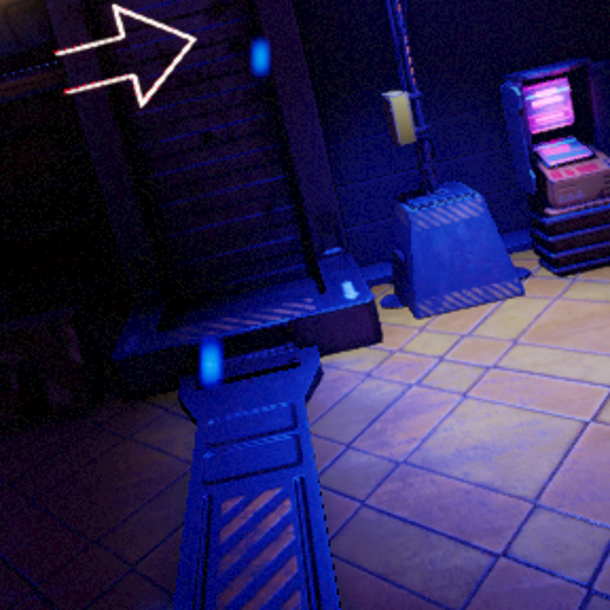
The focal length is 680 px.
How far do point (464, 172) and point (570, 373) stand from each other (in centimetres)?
321

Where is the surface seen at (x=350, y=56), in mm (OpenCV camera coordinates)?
(498, -2792, 7271)

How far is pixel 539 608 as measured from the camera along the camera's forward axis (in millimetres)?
3609

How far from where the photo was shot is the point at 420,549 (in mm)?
4089

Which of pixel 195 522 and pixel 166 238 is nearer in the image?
pixel 195 522

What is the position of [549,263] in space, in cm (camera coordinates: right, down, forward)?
(239, -47, 702)

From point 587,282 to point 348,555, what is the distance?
3.88 metres

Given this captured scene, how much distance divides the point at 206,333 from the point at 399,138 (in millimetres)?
2607

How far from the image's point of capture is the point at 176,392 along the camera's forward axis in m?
6.42

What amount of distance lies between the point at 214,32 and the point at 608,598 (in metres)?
5.86

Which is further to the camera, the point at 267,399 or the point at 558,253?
the point at 558,253

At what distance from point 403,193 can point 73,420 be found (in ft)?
12.9

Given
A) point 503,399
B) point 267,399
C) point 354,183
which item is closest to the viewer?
point 503,399

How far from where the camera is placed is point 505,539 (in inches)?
159

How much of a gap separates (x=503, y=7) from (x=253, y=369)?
4.77 metres

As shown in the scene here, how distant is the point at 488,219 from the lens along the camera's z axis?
660 cm

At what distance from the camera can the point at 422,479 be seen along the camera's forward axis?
462 centimetres

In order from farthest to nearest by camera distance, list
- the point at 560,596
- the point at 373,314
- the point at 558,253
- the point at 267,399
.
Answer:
1. the point at 558,253
2. the point at 373,314
3. the point at 267,399
4. the point at 560,596

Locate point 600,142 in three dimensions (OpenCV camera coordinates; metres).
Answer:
(2.90, -1.66, 6.87)

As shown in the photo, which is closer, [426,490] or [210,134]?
[426,490]

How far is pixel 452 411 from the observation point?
17.2ft

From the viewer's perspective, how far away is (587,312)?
6184 millimetres

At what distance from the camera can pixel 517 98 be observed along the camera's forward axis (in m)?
6.26
